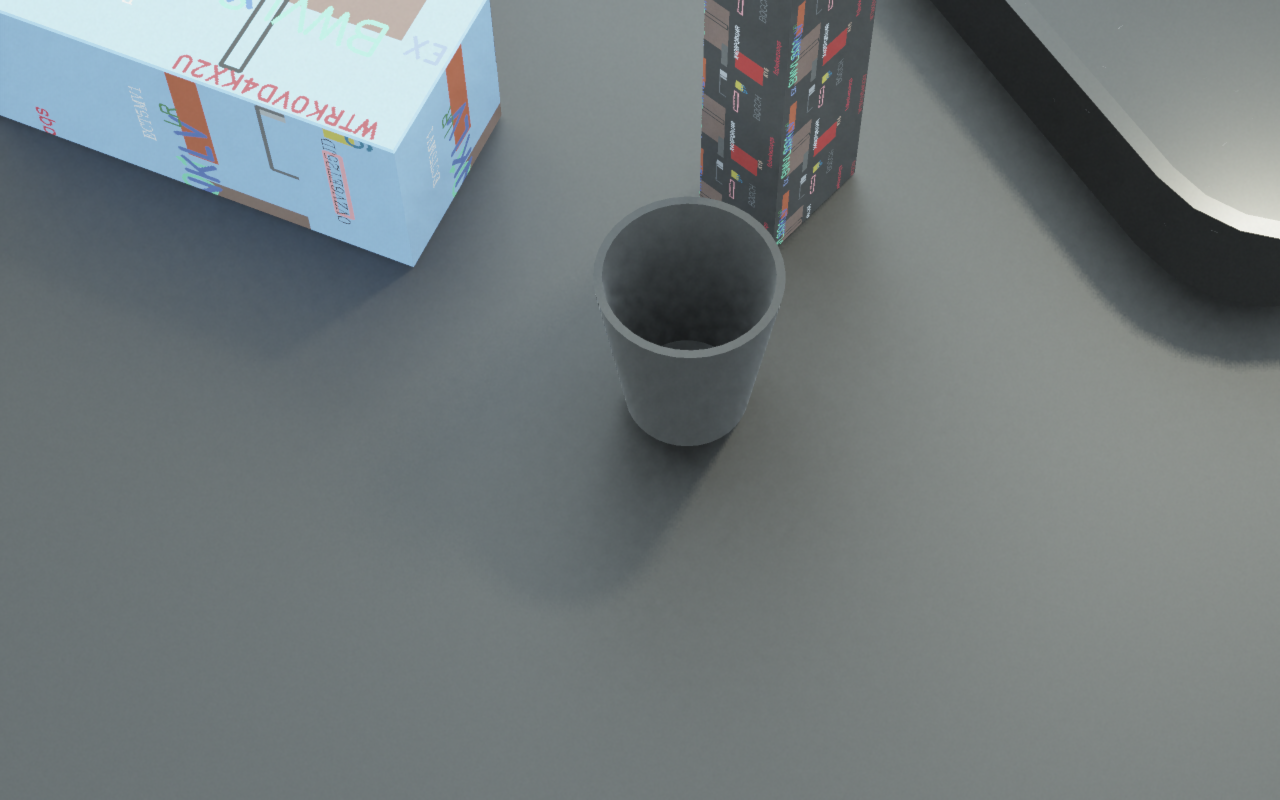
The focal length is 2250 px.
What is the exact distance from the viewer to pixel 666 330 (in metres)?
0.827

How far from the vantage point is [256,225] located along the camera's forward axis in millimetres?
866

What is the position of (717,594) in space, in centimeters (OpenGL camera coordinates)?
(2.7, -6.8, -78.6)

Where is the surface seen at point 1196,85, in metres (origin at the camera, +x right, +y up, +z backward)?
(0.221, 0.125, -0.893)

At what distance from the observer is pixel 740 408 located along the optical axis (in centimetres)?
80.6

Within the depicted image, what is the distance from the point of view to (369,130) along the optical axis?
0.797 metres

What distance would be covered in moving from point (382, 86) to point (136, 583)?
7.73 inches

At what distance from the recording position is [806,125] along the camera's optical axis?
0.807m

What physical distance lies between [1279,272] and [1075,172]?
0.093 m

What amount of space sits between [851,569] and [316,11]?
0.921 ft

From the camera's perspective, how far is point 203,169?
86.0 cm

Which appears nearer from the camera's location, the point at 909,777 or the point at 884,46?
the point at 909,777

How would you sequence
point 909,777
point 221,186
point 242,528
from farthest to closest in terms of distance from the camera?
point 221,186 → point 242,528 → point 909,777

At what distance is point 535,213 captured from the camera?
2.847ft

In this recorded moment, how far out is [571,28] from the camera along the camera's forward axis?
91.3 cm

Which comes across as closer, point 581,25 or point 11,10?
point 11,10

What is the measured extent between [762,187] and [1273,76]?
0.729 feet
